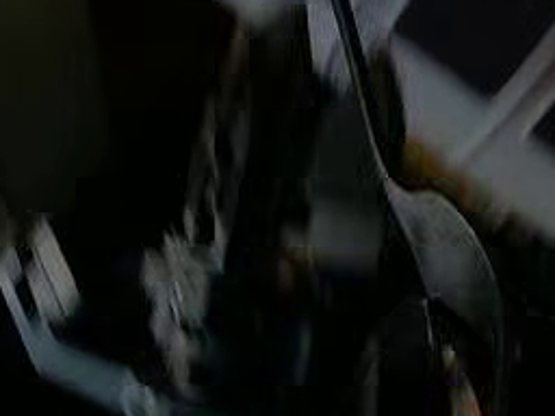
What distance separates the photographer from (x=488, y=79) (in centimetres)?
49.9

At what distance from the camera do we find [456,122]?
0.520 metres

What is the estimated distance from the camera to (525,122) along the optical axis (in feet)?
1.623

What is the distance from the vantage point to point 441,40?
0.502 meters

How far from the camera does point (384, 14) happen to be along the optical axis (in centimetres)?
49.9

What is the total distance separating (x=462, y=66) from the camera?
1.650 ft

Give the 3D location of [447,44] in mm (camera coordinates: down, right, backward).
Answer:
(-96, 99, -501)

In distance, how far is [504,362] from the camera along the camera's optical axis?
0.273 ft

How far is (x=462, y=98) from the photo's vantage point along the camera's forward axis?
0.511 meters
